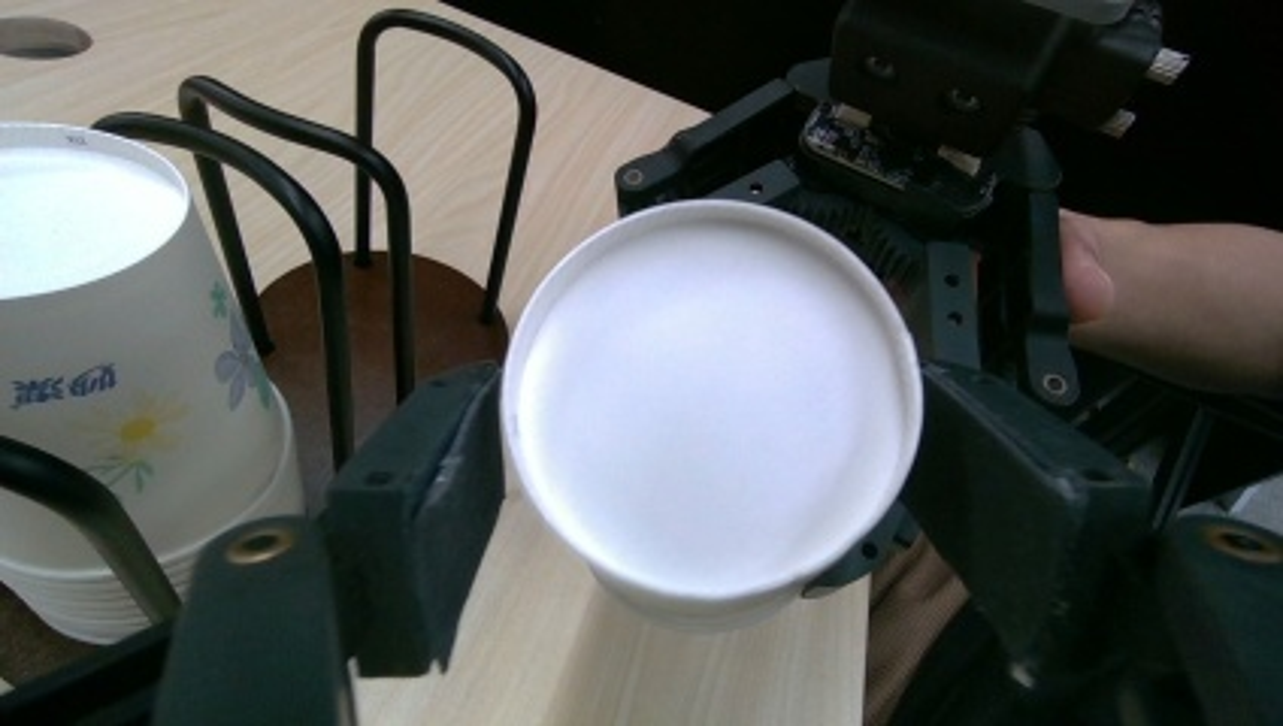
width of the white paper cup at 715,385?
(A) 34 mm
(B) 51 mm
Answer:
(B) 51 mm
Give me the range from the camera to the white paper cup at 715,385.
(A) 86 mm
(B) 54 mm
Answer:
(A) 86 mm
